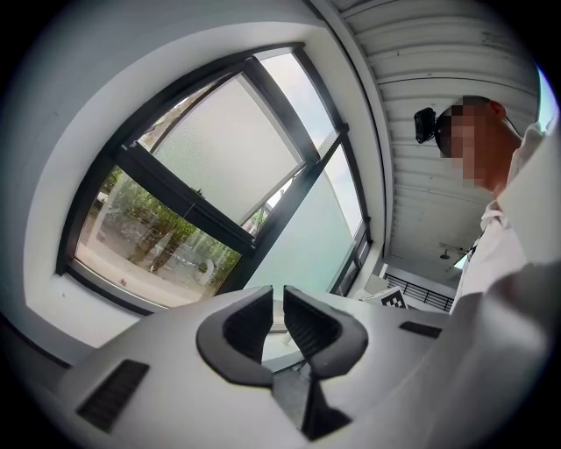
(1) What's the depth to point x=159, y=191 (centimetres)? Number only.
Solution: 43.9
(2) What distance is point x=331, y=225 from the camera at (centimetres)? Number only.
Solution: 148.8
(3) Please tell me the depth of point x=197, y=172 as seen from the camera. Report lengths in centimetres. Number only.
Solution: 75.2
(4) How far is point x=319, y=136 from where the picture was taken (centimetres)? Number only.
Solution: 111.4
(5) What's the z-distance of point x=262, y=263 from the camera (centimetres)? Number only.
Solution: 98.8
(6) I want to know how far point x=236, y=300 is from the camera. Report lengths in centimetres. Number only.
Solution: 7.7
